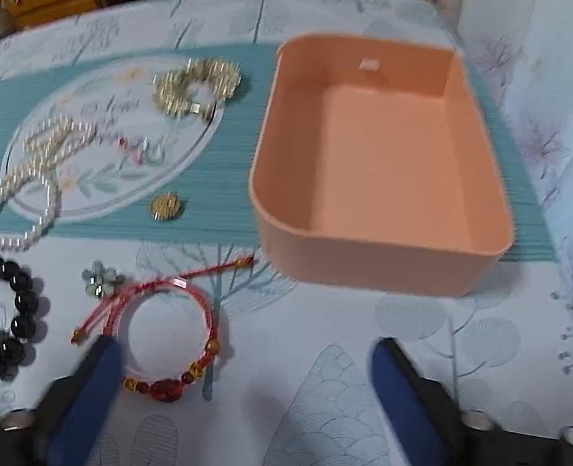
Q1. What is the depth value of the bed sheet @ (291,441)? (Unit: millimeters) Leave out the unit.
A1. 154

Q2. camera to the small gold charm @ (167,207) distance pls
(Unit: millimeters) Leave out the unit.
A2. 224

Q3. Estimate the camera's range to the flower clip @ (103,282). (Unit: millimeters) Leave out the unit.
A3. 197

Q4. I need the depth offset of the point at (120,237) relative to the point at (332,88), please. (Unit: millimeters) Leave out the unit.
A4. -70

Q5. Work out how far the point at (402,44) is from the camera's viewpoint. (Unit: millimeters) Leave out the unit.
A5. 250

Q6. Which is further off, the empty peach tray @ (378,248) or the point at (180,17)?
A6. point at (180,17)

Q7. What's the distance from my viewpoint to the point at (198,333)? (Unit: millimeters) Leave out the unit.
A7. 184

